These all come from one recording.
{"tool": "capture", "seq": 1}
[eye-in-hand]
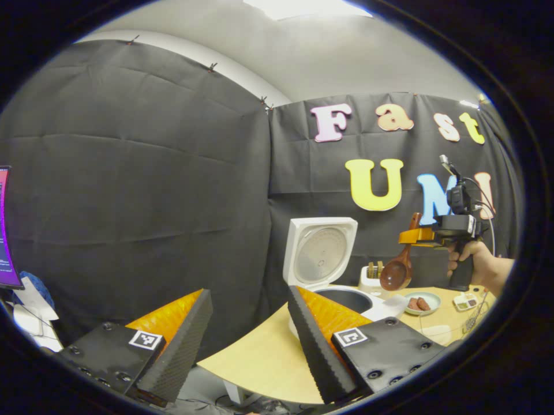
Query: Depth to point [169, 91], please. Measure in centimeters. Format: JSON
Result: {"value_cm": 61.3}
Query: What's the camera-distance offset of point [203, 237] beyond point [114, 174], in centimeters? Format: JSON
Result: {"value_cm": 41.5}
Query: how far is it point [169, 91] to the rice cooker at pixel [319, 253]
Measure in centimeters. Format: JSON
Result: {"value_cm": 104.8}
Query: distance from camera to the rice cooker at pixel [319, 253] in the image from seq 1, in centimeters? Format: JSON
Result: {"value_cm": 60.2}
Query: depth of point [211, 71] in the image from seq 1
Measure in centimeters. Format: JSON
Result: {"value_cm": 88.1}
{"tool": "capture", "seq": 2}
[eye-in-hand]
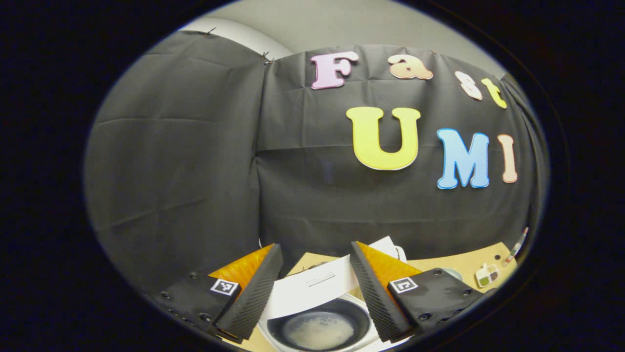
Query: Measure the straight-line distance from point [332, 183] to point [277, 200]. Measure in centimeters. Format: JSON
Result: {"value_cm": 35.3}
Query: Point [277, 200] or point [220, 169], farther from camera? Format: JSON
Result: {"value": "point [277, 200]"}
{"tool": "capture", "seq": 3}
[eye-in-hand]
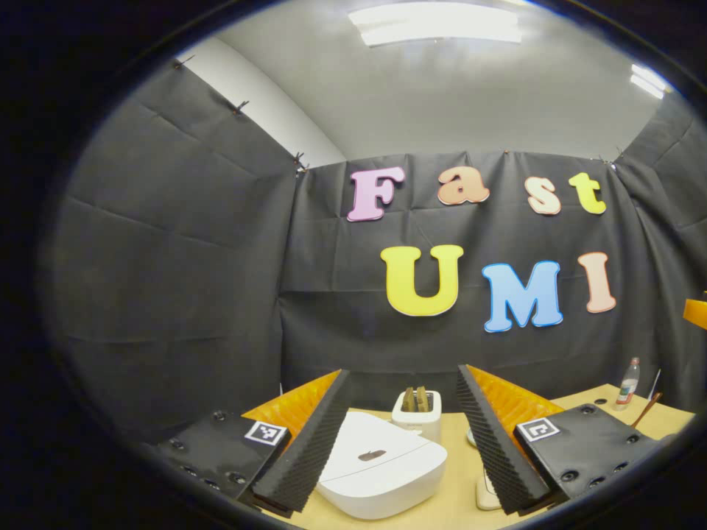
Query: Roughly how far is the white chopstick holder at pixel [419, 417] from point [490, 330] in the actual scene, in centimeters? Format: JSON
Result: {"value_cm": 52.4}
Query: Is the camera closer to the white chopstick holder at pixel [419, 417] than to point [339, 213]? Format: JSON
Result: {"value": true}
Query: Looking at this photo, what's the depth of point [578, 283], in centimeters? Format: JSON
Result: {"value_cm": 67.0}
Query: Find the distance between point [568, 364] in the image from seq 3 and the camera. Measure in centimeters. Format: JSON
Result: {"value_cm": 59.7}
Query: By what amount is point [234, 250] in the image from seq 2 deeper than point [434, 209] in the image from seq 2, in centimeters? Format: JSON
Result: {"value_cm": 16.7}
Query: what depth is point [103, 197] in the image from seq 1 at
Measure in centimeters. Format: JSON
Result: {"value_cm": 41.2}
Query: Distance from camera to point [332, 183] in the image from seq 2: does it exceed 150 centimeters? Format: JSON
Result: {"value": false}
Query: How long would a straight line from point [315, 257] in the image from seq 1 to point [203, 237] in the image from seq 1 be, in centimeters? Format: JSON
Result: {"value_cm": 56.6}
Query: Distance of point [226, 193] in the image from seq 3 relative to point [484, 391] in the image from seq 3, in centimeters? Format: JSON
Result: {"value_cm": 117.7}
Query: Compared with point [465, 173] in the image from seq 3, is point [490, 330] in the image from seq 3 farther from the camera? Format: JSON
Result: {"value": false}
